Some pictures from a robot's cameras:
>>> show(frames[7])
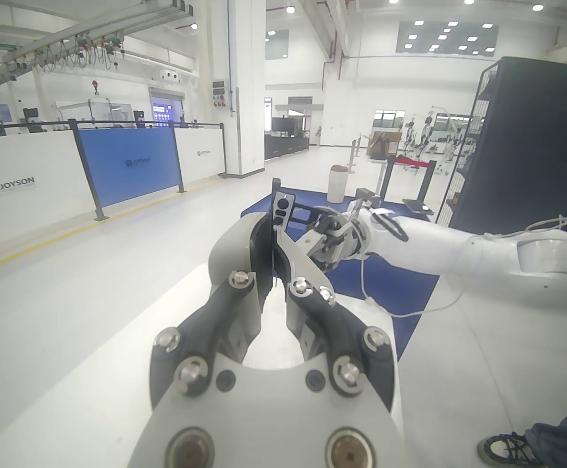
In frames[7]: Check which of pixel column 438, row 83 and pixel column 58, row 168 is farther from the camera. pixel column 438, row 83
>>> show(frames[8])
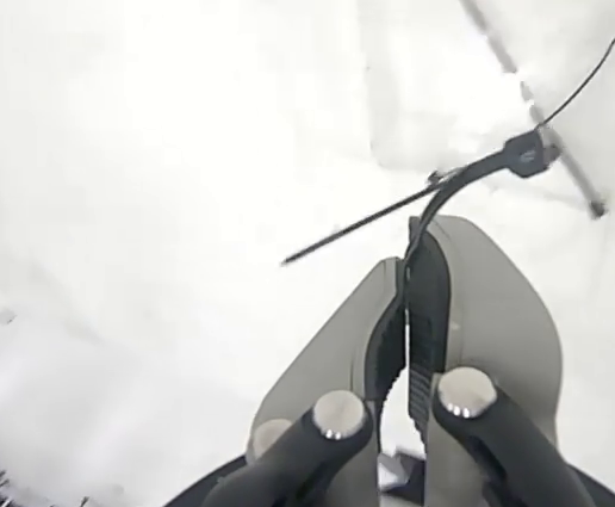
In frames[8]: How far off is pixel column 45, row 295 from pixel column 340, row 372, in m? 0.41
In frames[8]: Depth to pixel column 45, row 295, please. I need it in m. 0.45
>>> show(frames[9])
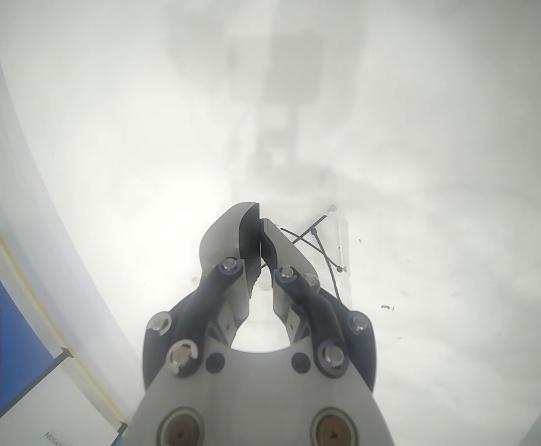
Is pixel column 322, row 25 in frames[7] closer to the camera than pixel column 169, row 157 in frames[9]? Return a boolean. false
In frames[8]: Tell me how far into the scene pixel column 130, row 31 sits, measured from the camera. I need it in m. 0.22
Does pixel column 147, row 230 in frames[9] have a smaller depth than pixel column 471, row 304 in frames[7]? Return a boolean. true
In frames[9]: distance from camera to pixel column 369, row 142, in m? 0.15
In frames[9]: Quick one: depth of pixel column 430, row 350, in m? 0.20
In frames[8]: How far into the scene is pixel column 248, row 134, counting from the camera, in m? 0.23
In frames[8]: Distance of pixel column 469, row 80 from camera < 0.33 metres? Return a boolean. true
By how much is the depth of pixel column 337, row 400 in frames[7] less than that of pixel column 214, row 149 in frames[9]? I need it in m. 0.12
